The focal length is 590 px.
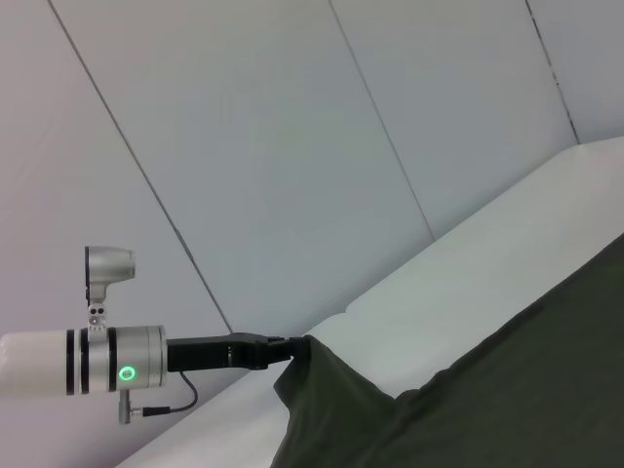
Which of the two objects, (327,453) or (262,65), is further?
(262,65)

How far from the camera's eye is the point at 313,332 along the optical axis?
0.872m

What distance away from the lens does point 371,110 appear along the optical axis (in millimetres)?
966

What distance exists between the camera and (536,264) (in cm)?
72.4

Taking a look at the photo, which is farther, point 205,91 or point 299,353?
point 205,91

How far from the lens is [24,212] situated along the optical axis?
2.450 ft

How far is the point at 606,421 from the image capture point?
1.385 ft

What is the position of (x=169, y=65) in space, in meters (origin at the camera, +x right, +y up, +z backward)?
(-0.204, 0.236, -0.818)

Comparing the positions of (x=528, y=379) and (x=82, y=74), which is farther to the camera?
(x=82, y=74)

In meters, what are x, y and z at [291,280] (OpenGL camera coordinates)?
(-0.041, -0.067, -0.912)

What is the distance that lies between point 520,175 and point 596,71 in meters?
0.219

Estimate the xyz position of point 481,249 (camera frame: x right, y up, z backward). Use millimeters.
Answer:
(239, -18, -864)

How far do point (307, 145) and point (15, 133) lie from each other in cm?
40.1

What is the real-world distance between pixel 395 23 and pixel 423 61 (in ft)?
0.262

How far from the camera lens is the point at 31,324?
0.755 meters

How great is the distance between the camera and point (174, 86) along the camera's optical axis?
82.3 centimetres

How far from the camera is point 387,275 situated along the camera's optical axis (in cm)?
98.7

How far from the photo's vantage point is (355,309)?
88.2 cm

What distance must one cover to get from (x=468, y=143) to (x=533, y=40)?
245mm

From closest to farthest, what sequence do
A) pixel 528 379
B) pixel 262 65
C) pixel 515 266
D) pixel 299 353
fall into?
pixel 528 379 → pixel 299 353 → pixel 515 266 → pixel 262 65

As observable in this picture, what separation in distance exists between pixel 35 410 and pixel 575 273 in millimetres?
675

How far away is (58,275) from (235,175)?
0.274 m

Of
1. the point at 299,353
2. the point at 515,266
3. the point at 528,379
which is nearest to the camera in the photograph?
the point at 528,379
